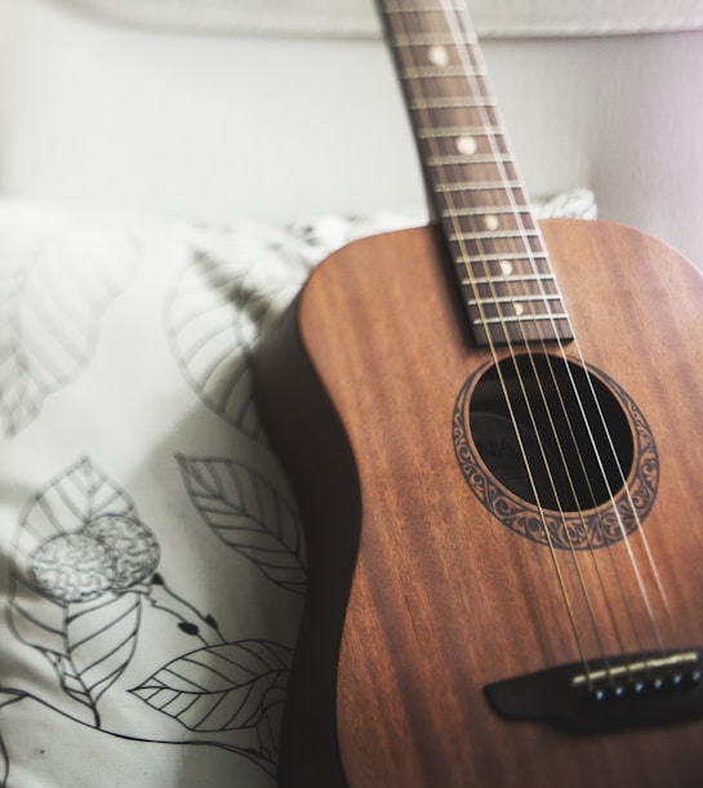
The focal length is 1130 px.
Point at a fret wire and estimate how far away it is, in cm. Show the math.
Position in the image: (507, 259)
Opposite edges: (454, 261), (547, 261)
Apparent span = 547 − 454 = 93 px
Physical span ≈ 5.0 cm
Distance = focal length × physical span ÷ apparent span = 1130 × 5.0 ÷ 93 = 60.8 cm
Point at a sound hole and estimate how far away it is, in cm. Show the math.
Position in the image: (551, 432)
Opposite edges: (480, 377), (621, 488)
Apparent span = √((621 − 480)² + (488 − 377)²) = 179 px
Physical span ≈ 9.6 cm
Distance = focal length × physical span ÷ apparent span = 1130 × 9.6 ÷ 179 = 60.6 cm
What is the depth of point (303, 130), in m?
0.804
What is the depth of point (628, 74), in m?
0.797
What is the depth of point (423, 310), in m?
0.580
